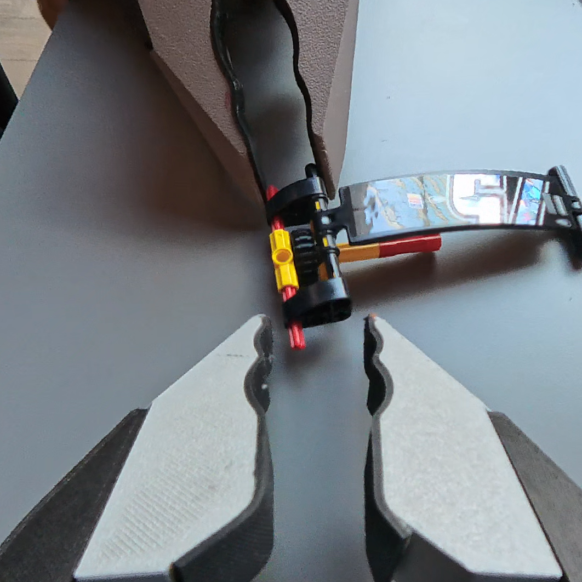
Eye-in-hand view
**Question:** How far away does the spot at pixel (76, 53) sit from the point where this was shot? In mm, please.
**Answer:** 259

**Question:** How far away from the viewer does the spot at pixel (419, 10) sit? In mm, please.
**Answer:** 237

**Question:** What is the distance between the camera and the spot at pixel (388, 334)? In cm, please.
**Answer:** 12.0

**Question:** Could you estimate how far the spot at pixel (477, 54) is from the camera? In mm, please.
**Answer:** 219

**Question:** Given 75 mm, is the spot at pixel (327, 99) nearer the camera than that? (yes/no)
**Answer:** no

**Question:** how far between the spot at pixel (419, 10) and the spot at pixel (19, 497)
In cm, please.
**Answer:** 27.5

